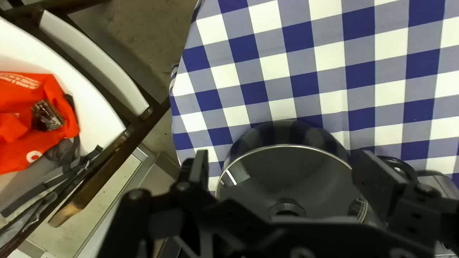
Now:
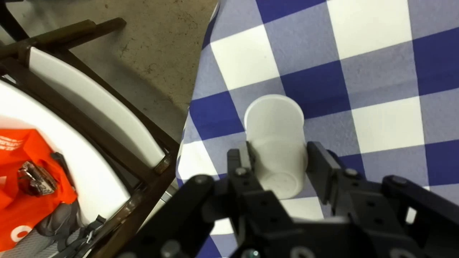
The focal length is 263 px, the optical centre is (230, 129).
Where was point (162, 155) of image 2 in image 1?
[147, 105]
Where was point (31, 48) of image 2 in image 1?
[44, 11]
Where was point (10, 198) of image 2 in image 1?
[26, 128]
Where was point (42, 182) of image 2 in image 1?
[53, 118]
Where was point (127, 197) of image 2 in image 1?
[123, 129]
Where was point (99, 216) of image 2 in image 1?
[97, 146]
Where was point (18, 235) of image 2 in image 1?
[32, 158]
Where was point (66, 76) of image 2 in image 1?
[70, 36]
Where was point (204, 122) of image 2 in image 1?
[191, 61]
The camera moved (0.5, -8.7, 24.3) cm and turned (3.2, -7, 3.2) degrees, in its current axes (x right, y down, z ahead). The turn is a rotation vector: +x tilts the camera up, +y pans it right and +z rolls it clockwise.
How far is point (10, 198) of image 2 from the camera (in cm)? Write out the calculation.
In image 1: (26, 128)
Lens distortion: small
Corrected for the turn = (26, 128) rotated by (-3.2, 7, -3.2) degrees = (73, 152)
Disparity in x = 73 - 10 = 63 px
Pixels from centre = 73 - 230 = -157 px
Depth = (focal length × move right - pixels from centre × move ahead) / disparity = (263 × 0.5 - (-157) × 24.3) / 63 = (131.5 - (-3815.1)) / 63 = 3946.6 / 63 = 62.6 cm
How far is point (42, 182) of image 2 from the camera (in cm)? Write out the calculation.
In image 1: (53, 118)
Lens distortion: small
Corrected for the turn = (53, 118) rotated by (-3.2, 7, -3.2) degrees = (96, 141)
Disparity in x = 96 - 42 = 54 px
Pixels from centre = 96 - 230 = -134 px
Depth = (focal length × move right - pixels from centre × move ahead) / disparity = (263 × 0.5 - (-134) × 24.3) / 54 = (131.5 - (-3256.2)) / 54 = 3387.7 / 54 = 62.7 cm
